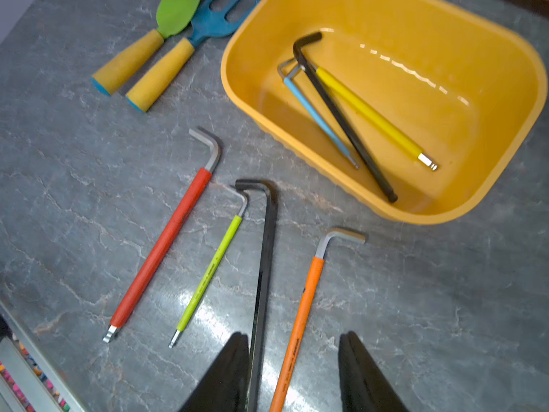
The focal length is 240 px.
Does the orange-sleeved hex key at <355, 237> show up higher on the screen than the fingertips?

yes

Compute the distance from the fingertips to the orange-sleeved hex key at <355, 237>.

around 15.1cm

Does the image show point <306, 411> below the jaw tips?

yes

